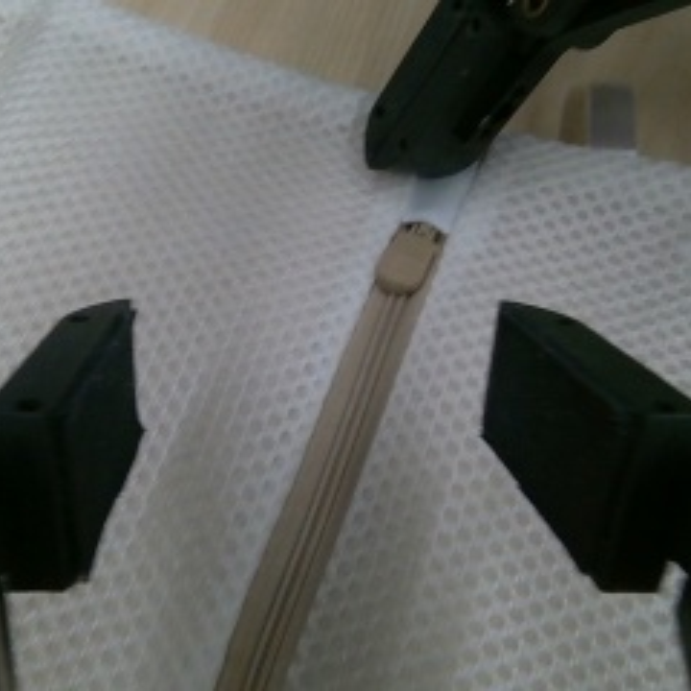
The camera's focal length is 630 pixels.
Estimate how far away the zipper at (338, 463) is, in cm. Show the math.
True size: about 1.1 cm
Endpoints: (306, 451), (357, 471)
Apparent size = sqrt((357 - 306)^2 + (471 - 451)^2) = 55 px
Distance from the camera = focal length * true size / apparent size = 630 * 1.1 / 55 = 12.6 cm
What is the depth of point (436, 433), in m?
0.134
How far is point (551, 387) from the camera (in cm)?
8.2
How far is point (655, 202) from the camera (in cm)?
15.4
